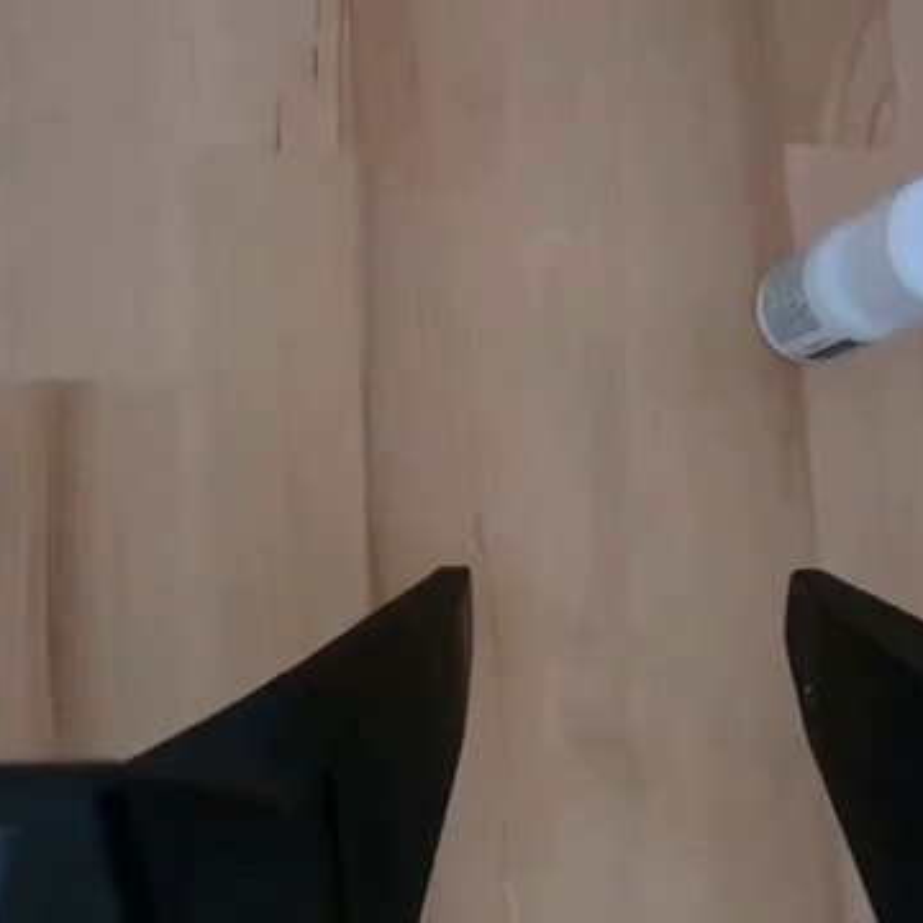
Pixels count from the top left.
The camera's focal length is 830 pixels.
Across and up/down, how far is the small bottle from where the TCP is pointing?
71 mm to the right; 32 mm up
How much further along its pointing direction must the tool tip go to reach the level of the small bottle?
around 114 mm
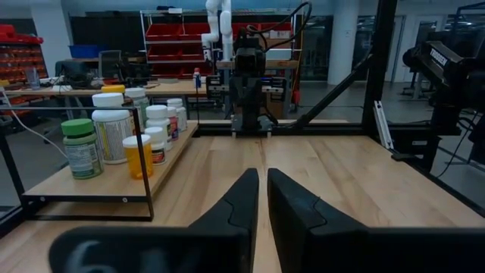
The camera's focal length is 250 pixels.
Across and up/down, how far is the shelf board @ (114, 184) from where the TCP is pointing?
223 mm to the left; 150 mm down
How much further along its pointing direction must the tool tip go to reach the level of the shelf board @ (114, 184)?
around 252 mm
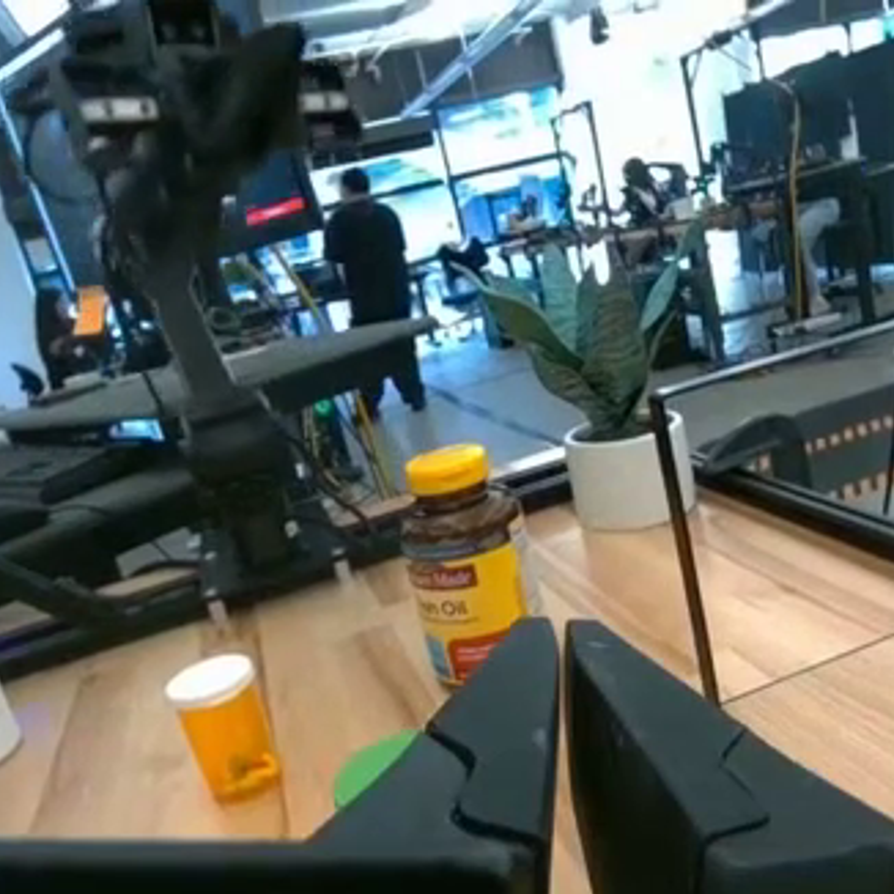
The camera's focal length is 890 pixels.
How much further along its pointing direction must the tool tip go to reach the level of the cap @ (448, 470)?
around 364 mm
